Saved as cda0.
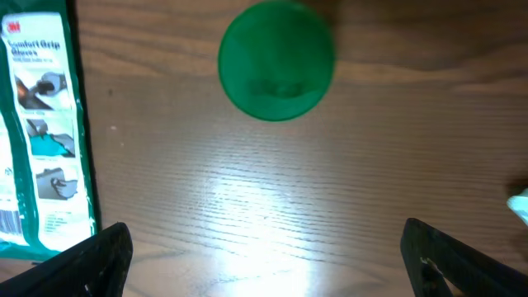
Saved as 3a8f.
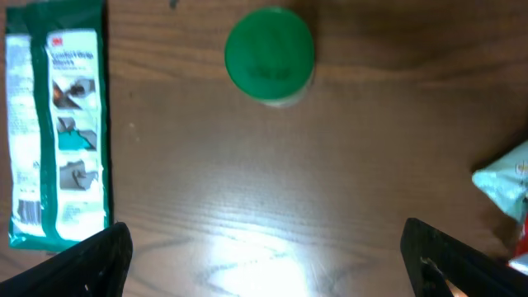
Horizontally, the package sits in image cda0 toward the left.
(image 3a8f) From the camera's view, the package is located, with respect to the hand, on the right.
